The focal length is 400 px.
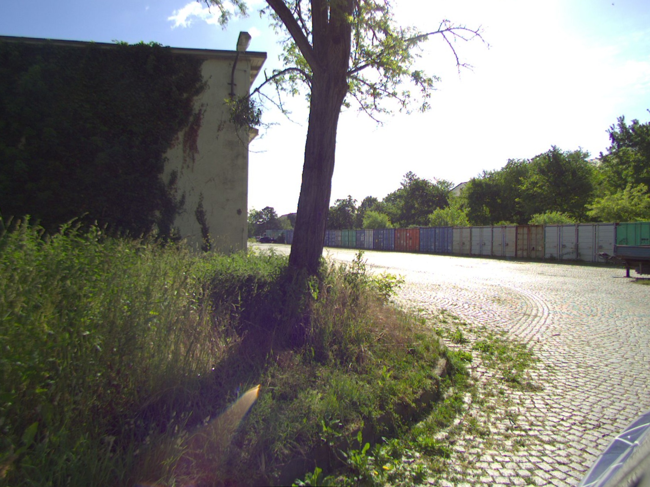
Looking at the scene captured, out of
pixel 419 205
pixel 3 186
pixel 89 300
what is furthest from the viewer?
pixel 419 205

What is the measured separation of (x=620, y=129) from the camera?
4337 cm

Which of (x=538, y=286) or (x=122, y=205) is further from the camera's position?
(x=538, y=286)

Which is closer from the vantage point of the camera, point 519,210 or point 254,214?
point 254,214

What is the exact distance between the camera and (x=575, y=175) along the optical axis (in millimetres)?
49285

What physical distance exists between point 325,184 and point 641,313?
7271 mm

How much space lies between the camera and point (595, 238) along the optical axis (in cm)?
2684

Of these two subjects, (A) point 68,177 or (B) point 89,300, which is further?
(A) point 68,177

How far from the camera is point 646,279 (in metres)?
15.9

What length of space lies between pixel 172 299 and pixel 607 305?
957 cm

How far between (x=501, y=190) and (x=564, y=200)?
1537 cm

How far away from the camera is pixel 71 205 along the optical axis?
27.6 ft

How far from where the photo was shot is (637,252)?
1749cm

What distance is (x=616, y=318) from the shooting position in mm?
8012

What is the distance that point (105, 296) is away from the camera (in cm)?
321

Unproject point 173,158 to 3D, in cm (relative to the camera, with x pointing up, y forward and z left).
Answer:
(194, 931, 357)

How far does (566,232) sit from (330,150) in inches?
1118

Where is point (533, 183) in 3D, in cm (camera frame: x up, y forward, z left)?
(831, 5940, -2979)

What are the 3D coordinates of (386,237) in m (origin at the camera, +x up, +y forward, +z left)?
(0.71, 50.01, -7.51)

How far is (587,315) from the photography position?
830 cm

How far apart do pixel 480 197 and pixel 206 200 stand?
5935 centimetres

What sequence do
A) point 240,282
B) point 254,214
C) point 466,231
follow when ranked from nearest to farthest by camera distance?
point 240,282 < point 254,214 < point 466,231

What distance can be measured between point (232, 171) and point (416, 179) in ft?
239
